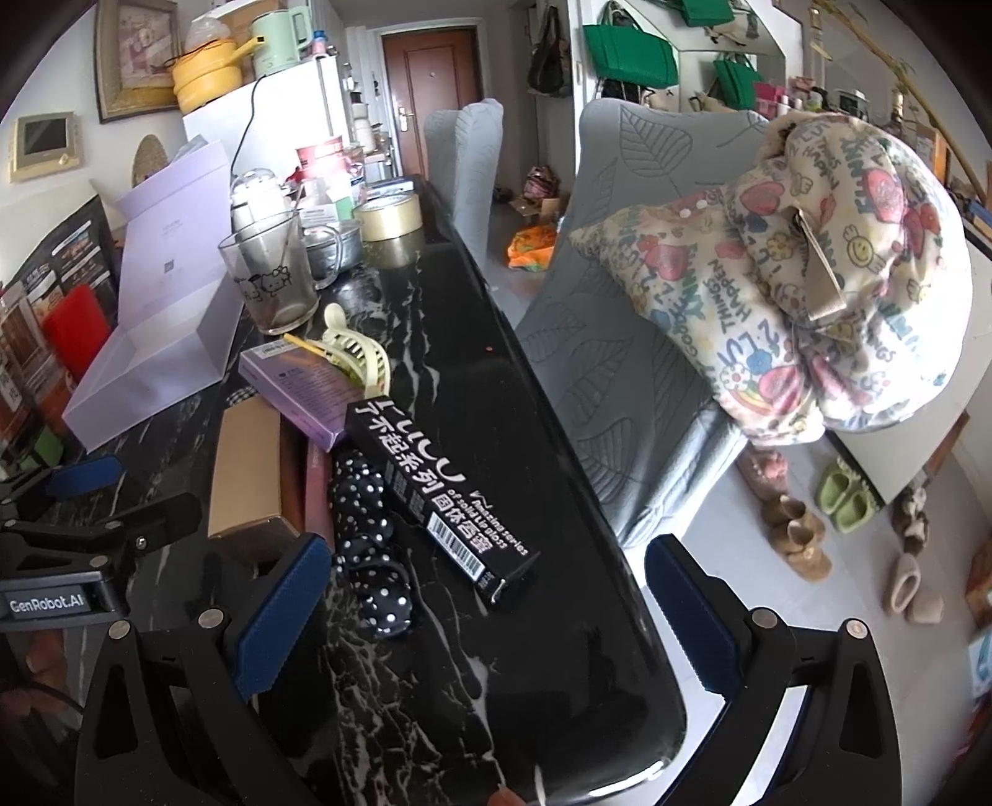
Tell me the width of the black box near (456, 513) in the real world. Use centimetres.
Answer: I'd estimate 2.9 cm.
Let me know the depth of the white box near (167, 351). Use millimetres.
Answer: Approximately 252 mm.
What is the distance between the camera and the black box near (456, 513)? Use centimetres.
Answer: Depth: 15.5 cm.
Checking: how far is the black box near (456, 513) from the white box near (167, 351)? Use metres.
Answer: 0.312 m or so.
